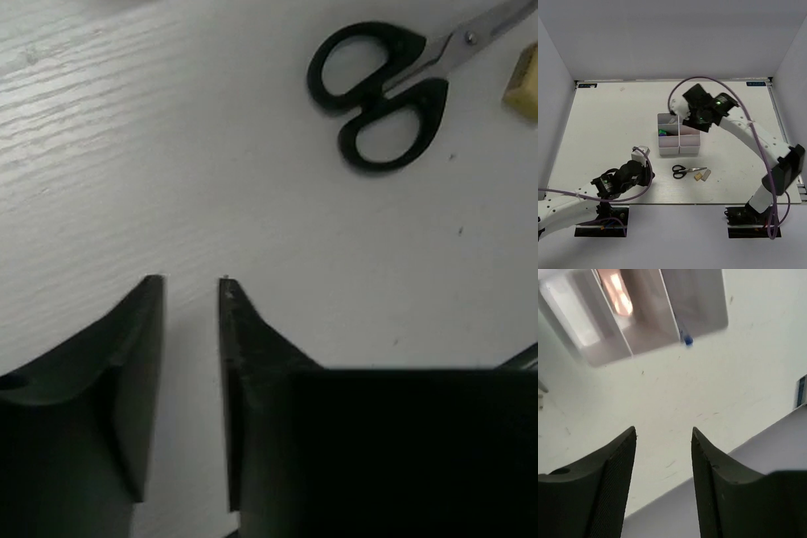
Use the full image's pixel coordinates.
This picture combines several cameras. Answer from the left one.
What's the fingertip-to-target distance if the target is the scissors at 382,79 (cm)? No need to be exact. Answer in JSON.
Answer:
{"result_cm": 14}
